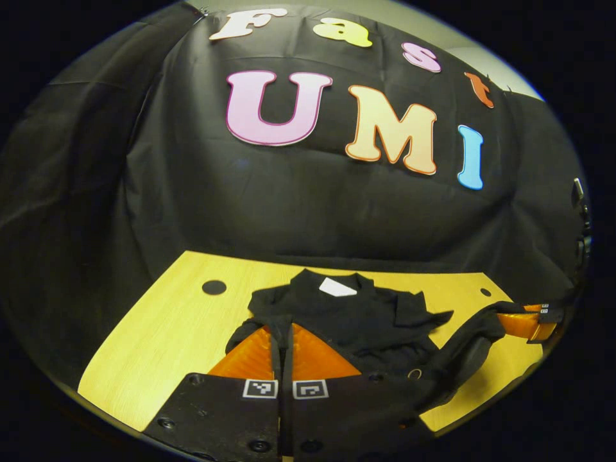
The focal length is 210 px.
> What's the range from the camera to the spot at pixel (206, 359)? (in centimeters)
22.5cm
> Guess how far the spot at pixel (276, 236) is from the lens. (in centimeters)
59.7cm
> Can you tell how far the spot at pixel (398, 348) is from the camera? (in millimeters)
275mm
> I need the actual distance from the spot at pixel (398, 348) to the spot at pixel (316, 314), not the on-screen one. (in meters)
0.175m
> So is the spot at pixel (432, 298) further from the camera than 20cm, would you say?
Yep
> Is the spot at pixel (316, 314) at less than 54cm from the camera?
Yep
